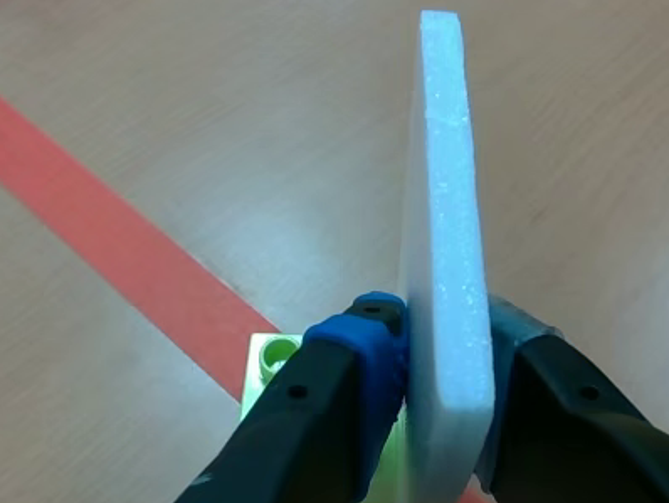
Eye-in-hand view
Compared with point [167, 495], is the white foam leaf card at [441, 197] closer to the camera? Reply YES or NO.
YES
How far off is point [558, 312] from whoever took this picture?
6.5 in
Compute the depth of point [661, 419] in camera coordinates.
5.8 in
For this image, is point [126, 46] less than 3.9 in away from the camera? Reply YES or NO.
NO
the depth at point [562, 216]?
7.3 in
Quick sanity check: point [563, 221] more than 3.9 in out from the camera? Reply YES or NO.
YES
If I'm looking through this camera, how far away is point [76, 206]?
7.3 in
What's the straight distance from point [562, 216] over to the white foam leaf card at [441, 197]?
4.1 in
